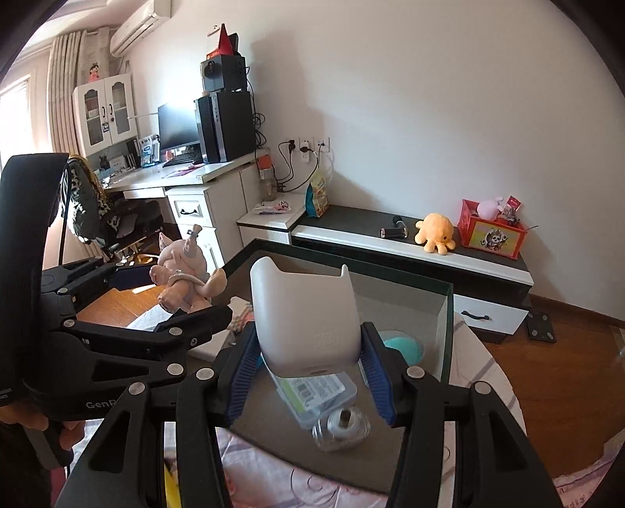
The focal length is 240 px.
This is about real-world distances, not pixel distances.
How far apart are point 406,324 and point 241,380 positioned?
24.8cm

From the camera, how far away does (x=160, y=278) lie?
16.2 cm

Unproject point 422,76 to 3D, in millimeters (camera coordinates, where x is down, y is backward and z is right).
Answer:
(-891, -759, 533)

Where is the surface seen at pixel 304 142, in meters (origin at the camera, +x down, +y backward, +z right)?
(-0.681, -1.194, -0.020)

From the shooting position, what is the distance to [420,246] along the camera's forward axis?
0.97 m

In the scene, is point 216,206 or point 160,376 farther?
point 216,206

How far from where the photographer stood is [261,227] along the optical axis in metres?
1.14

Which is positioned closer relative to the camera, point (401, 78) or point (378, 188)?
point (401, 78)

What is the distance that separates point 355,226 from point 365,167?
33.3 centimetres

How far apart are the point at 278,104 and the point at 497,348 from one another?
1.77m

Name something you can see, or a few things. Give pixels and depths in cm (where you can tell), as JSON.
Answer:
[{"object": "green label", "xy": [316, 394], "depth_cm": 18.5}, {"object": "small clear glass bottle", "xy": [342, 426]}, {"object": "smooth white plastic cat-eared shell", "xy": [306, 317], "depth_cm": 9.7}]

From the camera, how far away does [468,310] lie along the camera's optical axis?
92.9 centimetres

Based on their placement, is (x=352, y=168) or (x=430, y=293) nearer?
(x=430, y=293)

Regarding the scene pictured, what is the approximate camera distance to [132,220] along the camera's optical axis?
1.39 meters

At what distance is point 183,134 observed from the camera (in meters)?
1.24

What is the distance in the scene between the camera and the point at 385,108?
93.2 cm

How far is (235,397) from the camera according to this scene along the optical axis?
0.230ft

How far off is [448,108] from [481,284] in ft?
2.74
